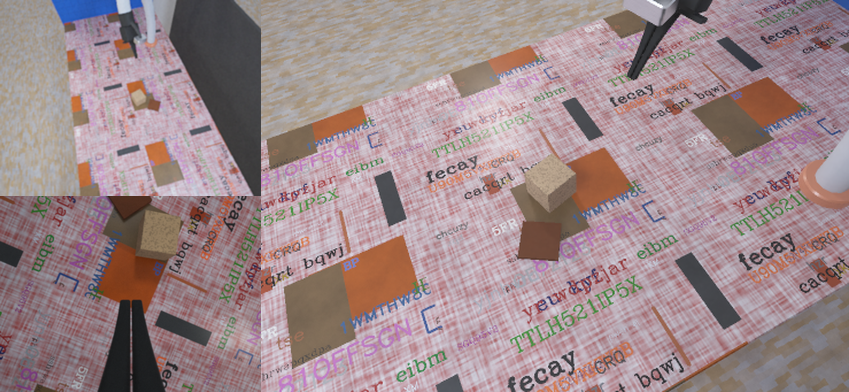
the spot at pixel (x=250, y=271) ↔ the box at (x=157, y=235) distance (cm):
22.7
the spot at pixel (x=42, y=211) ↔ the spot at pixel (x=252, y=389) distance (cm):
55.2
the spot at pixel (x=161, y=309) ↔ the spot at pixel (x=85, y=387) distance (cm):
20.8
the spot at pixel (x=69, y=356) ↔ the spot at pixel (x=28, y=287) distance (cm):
14.6
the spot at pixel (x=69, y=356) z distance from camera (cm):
32.1
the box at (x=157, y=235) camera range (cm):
27.5
